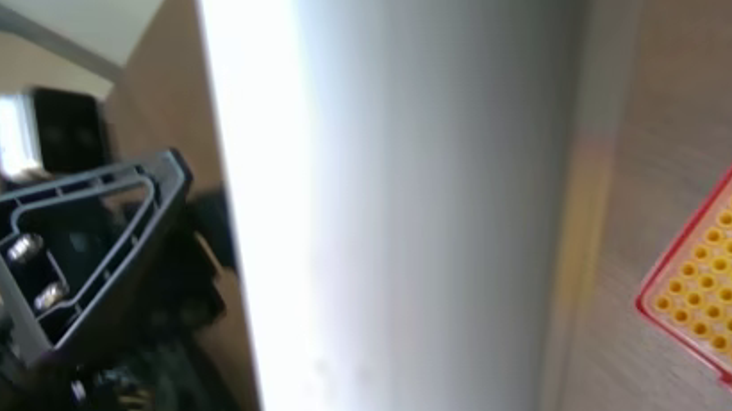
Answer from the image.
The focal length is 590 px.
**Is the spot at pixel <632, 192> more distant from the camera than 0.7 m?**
no

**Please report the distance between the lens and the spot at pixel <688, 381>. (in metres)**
0.280

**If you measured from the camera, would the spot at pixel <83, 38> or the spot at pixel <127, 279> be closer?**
spot at pixel <127, 279>

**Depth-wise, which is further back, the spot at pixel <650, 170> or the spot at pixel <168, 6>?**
spot at pixel <168, 6>

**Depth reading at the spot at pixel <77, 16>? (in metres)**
1.484

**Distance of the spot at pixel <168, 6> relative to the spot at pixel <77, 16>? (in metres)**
0.838

